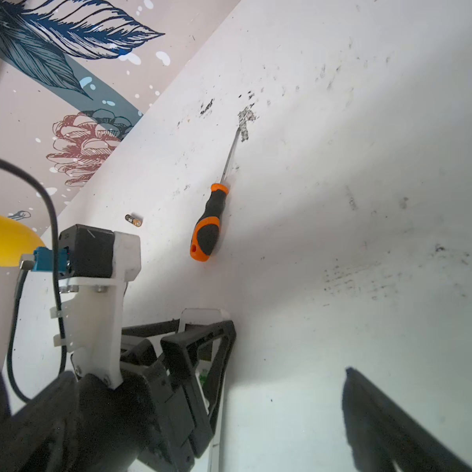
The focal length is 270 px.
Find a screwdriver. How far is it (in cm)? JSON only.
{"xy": [205, 233], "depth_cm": 26.8}
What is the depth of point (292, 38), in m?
0.29
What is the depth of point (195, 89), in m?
0.41
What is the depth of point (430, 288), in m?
0.15
